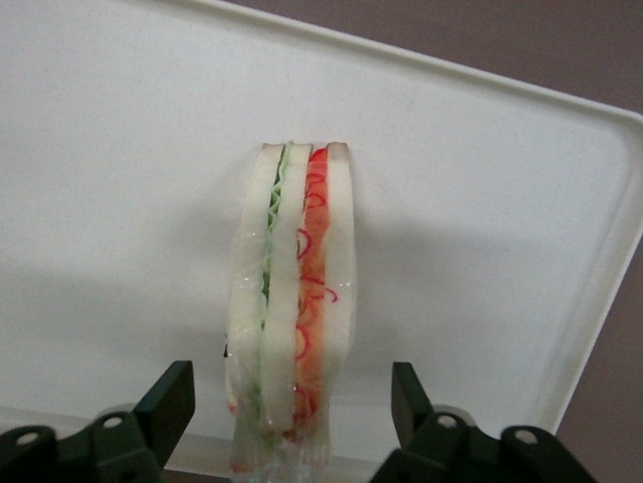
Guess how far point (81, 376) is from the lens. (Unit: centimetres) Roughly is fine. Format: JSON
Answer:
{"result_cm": 23}
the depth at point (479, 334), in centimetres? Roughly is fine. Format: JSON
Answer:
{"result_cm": 24}
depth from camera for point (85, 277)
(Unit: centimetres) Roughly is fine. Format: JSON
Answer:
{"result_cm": 22}
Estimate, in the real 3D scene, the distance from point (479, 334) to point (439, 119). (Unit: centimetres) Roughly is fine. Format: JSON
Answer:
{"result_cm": 13}
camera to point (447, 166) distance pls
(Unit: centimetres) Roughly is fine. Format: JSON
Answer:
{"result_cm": 21}
